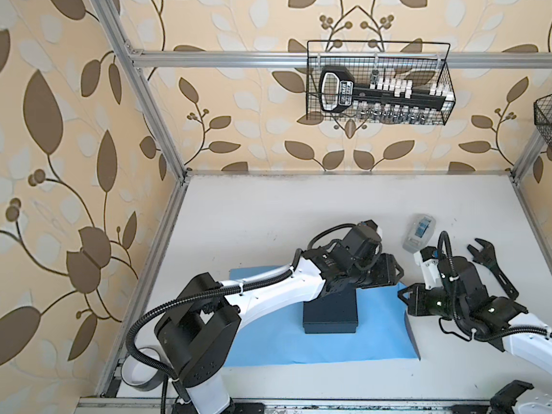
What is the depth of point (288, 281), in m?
0.554
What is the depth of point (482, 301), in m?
0.651
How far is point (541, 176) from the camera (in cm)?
115.1
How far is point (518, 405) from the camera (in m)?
0.629
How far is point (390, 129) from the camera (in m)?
1.130
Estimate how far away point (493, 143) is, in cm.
116.7
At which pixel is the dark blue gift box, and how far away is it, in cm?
(337, 313), 84.2 cm
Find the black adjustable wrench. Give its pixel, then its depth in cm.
(486, 256), 100.4 cm
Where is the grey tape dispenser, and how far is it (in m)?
(420, 227), 1.021 m
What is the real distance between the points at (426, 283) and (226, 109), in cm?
76.3
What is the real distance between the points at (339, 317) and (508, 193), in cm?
75.1
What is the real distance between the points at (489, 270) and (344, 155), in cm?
57.5
